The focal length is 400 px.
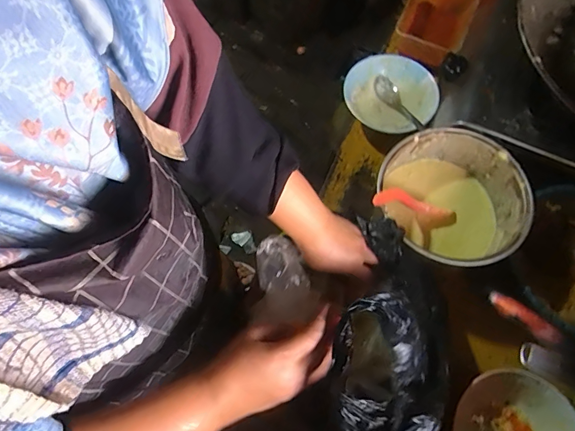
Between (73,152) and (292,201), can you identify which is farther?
(292,201)

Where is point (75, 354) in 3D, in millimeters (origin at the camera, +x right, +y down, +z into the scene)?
(-132, 87, 251)

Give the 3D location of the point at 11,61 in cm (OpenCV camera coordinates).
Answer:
(-11.1, -6.2, 16.2)

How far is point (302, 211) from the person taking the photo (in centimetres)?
46.8

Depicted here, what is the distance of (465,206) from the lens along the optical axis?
62.7 centimetres

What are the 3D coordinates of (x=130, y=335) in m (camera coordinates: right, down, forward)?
(-0.107, 0.082, 0.275)

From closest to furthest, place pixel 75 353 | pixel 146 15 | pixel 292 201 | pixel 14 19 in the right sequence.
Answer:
1. pixel 14 19
2. pixel 75 353
3. pixel 146 15
4. pixel 292 201

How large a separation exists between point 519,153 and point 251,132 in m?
0.425

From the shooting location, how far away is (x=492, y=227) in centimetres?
61.3

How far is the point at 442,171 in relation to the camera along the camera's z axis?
2.122 feet

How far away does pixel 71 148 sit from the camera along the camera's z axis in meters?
0.191

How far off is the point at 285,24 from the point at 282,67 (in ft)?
0.510

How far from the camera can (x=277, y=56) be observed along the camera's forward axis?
159.5 centimetres

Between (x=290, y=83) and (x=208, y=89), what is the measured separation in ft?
4.272

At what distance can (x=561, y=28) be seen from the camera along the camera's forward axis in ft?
1.993

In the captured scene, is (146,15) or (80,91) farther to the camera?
(146,15)

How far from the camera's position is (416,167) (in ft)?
2.131

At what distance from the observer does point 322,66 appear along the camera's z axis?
1.538 metres

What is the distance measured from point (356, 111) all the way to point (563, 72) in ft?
1.000

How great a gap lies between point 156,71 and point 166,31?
2.9 cm

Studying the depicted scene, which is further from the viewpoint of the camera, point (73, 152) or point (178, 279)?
point (178, 279)

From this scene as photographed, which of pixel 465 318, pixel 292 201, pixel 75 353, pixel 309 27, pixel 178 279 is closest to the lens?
pixel 75 353

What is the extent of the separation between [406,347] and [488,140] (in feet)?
1.161
